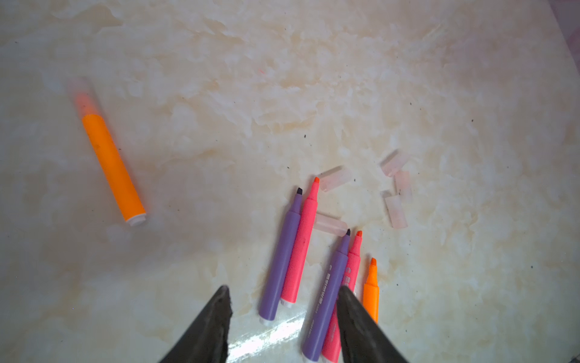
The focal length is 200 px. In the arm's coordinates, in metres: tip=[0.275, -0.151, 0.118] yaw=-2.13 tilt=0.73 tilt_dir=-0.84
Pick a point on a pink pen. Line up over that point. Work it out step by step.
Pink pen: pixel (331, 348)
Going straight down, the gripper lands at: (252, 264)
Gap right in the picture ~ 0.076 m
Gap up in the picture ~ -0.072 m
Picture right, in the arm's axes = (cos(yaw), sin(yaw)) = (cos(-2.13), sin(-2.13)) = (-0.531, -0.848)
Picture up, in the arm's axes = (-sin(yaw), cos(yaw)) = (0.848, -0.531)
Move = gap right * picture right + gap up * picture up = 0.076 * (-0.531, -0.848) + (-0.072) * (0.848, -0.531) = (-0.101, -0.026) m
New position = tip + move = (0.275, -0.151) + (-0.101, -0.026) = (0.174, -0.177) m
Length of the move = sqrt((-0.101)**2 + (-0.026)**2) = 0.104 m
Already lined up (within 0.02 m)? 0.104 >= 0.02, so no
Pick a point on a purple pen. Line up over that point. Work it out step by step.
Purple pen: pixel (333, 277)
Going straight down, the gripper lands at: (252, 264)
Gap right in the picture ~ 0.080 m
Gap up in the picture ~ -0.013 m
Picture right, in the arm's axes = (cos(yaw), sin(yaw)) = (cos(-2.13), sin(-2.13)) = (-0.531, -0.848)
Picture up, in the arm's axes = (-sin(yaw), cos(yaw)) = (0.848, -0.531)
Move = gap right * picture right + gap up * picture up = 0.080 * (-0.531, -0.848) + (-0.013) * (0.848, -0.531) = (-0.054, -0.061) m
New position = tip + move = (0.275, -0.151) + (-0.054, -0.061) = (0.221, -0.212) m
Length of the move = sqrt((-0.054)**2 + (-0.061)**2) = 0.081 m
Already lined up (within 0.02 m)? 0.081 >= 0.02, so no
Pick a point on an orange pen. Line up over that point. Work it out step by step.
Orange pen: pixel (83, 97)
Going straight down, the gripper lands at: (252, 264)
Gap right in the picture ~ -0.162 m
Gap up in the picture ~ 0.143 m
Picture right, in the arm's axes = (cos(yaw), sin(yaw)) = (cos(-2.13), sin(-2.13)) = (-0.531, -0.848)
Picture up, in the arm's axes = (-sin(yaw), cos(yaw)) = (0.848, -0.531)
Move = gap right * picture right + gap up * picture up = -0.162 * (-0.531, -0.848) + 0.143 * (0.848, -0.531) = (0.207, 0.061) m
New position = tip + move = (0.275, -0.151) + (0.207, 0.061) = (0.482, -0.090) m
Length of the move = sqrt(0.207**2 + 0.061**2) = 0.216 m
Already lined up (within 0.02 m)? 0.216 >= 0.02, so no
